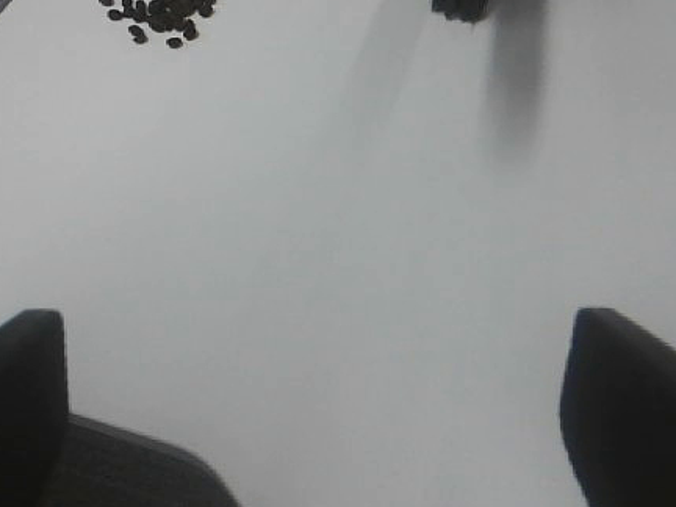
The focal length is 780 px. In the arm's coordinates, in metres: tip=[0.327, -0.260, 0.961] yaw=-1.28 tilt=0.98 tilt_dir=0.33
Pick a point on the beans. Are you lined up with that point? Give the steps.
Beans: at (161, 7)
Where the gripper would land, going straight down: below the picture
Gap right in the picture ≈ -0.110 m
Gap up in the picture ≈ 0.346 m
Picture right, in the arm's axes = (cos(yaw), sin(yaw)) = (cos(-1.28), sin(-1.28)) = (0.287, -0.958)
Picture up, in the arm's axes = (-sin(yaw), cos(yaw)) = (0.958, 0.287)
Move = gap right * picture right + gap up * picture up = -0.110 * (0.287, -0.958) + 0.346 * (0.958, 0.287) = (0.300, 0.205) m
Goal = tip + move = (0.327, -0.260) + (0.300, 0.205) = (0.627, -0.055) m
Distance to move = sqrt(0.300^2 + 0.205^2) = 0.363 m
Lined up (within 0.02 m)? 0.363 >= 0.02, so no
